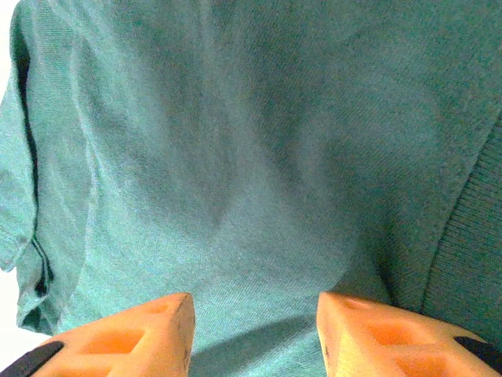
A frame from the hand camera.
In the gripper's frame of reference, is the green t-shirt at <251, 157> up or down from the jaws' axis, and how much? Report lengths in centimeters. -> 4.0 cm up
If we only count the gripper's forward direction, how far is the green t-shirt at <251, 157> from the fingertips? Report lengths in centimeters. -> 2.0 cm
